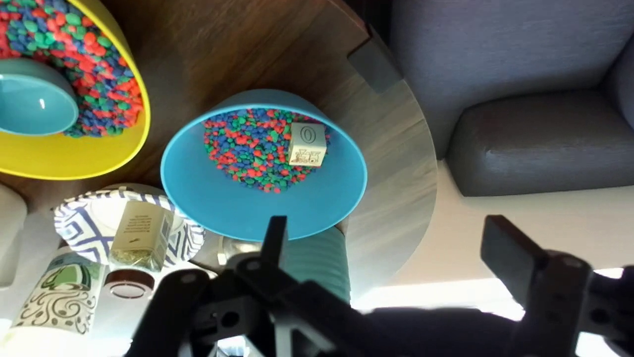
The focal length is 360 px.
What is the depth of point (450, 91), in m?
1.117
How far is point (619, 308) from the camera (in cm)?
11.1
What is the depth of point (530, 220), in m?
1.228
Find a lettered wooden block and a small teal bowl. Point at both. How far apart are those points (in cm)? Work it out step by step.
Lettered wooden block: at (307, 144), depth ≈ 31.9 cm
Small teal bowl: at (36, 106), depth ≈ 27.1 cm
Offset across the image ≈ 20.2 cm
Depth offset = 31.9 - 27.1 = 4.8 cm
Distance = √(offset across the image² + depth offset²) = √(20.2² + 4.8²) = 20.8 cm
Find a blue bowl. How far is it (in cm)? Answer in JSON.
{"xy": [222, 204], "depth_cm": 36.7}
